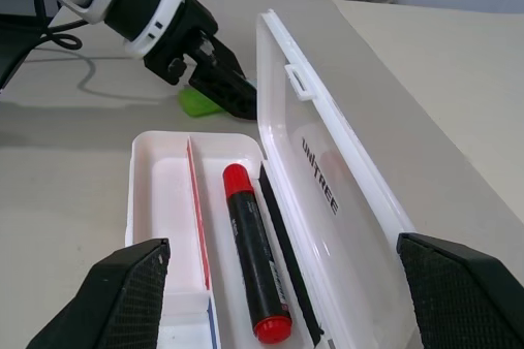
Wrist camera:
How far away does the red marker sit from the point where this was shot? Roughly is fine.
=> Approximately 21 centimeters
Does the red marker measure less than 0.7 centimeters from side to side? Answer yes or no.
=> No
